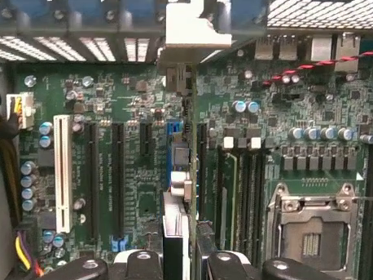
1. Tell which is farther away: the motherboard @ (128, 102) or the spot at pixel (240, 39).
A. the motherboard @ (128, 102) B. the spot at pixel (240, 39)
A
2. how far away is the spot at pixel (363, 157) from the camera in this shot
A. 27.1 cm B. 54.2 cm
A
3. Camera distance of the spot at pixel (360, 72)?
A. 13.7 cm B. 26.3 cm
B
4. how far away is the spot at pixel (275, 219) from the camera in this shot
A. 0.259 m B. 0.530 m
A
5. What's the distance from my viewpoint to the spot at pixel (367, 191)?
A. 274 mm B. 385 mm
A
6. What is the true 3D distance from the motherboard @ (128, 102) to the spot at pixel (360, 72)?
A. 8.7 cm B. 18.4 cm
B
